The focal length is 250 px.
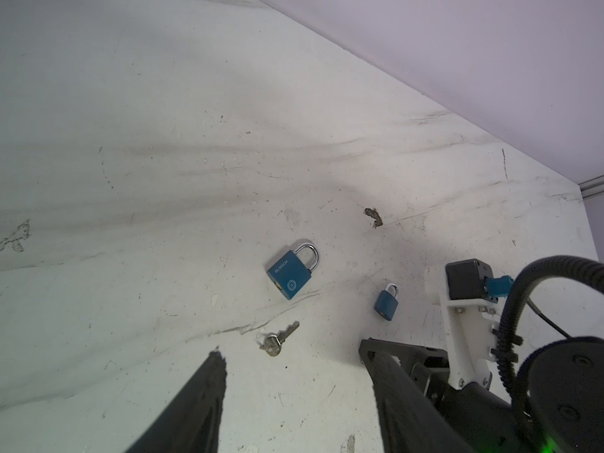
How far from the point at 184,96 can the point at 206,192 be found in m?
0.116

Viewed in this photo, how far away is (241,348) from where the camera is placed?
0.249 m

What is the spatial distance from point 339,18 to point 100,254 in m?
0.467

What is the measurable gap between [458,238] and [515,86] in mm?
301

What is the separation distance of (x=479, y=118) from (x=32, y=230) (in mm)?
715

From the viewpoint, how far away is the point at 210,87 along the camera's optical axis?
0.318 meters

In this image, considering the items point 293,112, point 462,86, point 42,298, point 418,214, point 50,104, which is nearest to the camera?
point 42,298

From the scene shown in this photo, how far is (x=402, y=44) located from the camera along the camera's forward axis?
1.435 feet

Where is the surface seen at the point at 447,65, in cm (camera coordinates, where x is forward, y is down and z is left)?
(45.4, -27.1, -26.2)

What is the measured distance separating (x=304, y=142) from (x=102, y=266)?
25.8cm

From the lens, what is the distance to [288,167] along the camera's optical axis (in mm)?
327

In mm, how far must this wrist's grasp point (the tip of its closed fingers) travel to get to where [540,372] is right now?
124

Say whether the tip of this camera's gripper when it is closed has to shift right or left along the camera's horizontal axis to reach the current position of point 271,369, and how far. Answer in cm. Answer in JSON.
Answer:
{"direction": "left", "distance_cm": 3.0}

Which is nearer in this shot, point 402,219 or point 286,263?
point 286,263

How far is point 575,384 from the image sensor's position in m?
0.117

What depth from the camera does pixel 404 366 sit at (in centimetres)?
21.6

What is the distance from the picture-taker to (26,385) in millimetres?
191

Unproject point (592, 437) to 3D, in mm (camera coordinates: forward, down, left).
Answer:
(103, 79, -117)

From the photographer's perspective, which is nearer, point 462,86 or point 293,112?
point 293,112

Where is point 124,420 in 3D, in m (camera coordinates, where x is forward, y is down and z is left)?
(0.205, 0.144, 0.141)

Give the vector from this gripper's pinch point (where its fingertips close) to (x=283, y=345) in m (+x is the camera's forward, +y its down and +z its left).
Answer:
(0.169, 0.064, 0.019)

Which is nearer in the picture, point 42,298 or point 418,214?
point 42,298

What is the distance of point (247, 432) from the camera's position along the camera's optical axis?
23.2 cm

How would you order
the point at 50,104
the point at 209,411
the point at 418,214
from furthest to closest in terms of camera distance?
1. the point at 418,214
2. the point at 50,104
3. the point at 209,411

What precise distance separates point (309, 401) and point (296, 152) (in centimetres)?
26.9

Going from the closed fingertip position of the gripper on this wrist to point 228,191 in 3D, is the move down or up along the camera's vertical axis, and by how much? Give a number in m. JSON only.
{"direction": "up", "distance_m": 0.086}

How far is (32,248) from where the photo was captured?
0.214 m
